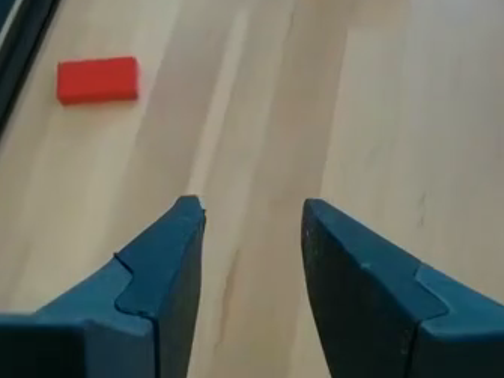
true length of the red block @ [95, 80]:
60 mm.
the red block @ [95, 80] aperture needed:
32 mm.
